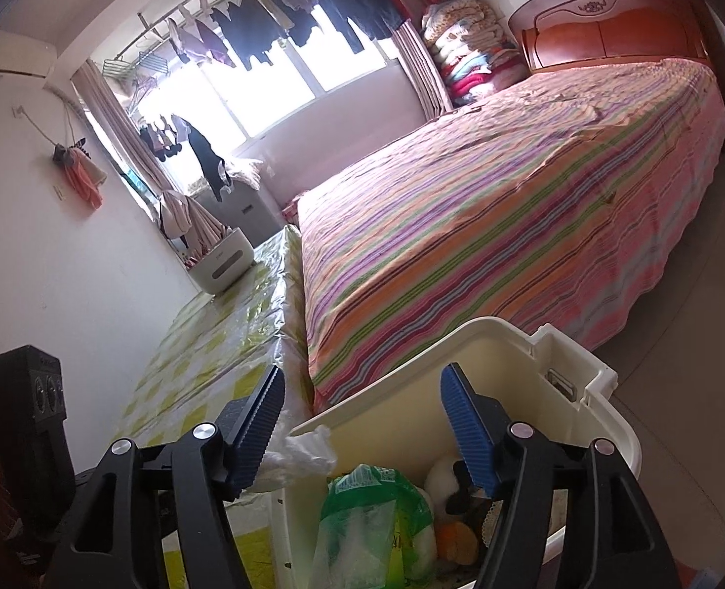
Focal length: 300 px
What distance separates point x=313, y=461 from the camera?
15.1 centimetres

How far does the camera sit from point x=262, y=266?
77.8 centimetres

Given point x=345, y=389 and point x=542, y=342, return the one closer to the camera.
Point x=542, y=342

What's the depth to point x=273, y=141?
241.3 centimetres

farther from camera: point x=289, y=84 or point x=576, y=165?
Point x=289, y=84

Any idea how far point x=262, y=266 is from point x=289, y=84?
238.5 centimetres

